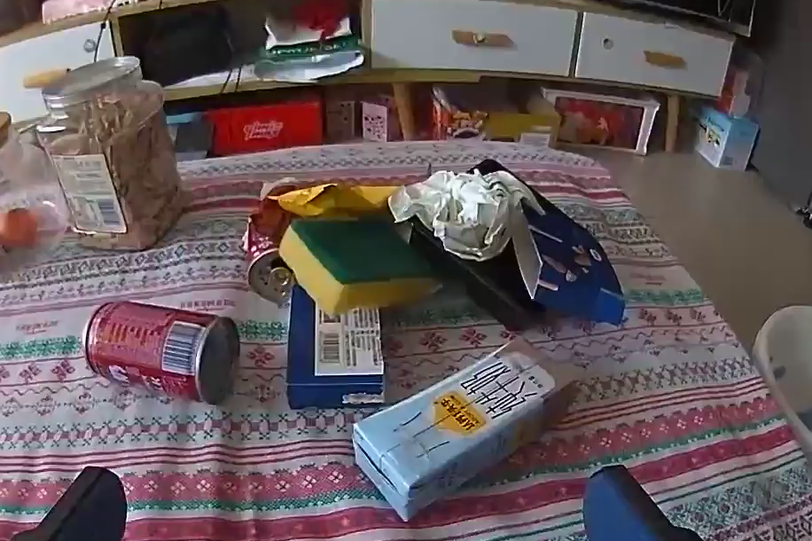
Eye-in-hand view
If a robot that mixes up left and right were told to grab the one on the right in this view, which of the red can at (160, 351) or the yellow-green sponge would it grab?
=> the red can
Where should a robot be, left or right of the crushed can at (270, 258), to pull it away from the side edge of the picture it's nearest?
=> right
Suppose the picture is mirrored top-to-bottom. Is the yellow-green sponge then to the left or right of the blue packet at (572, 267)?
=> left
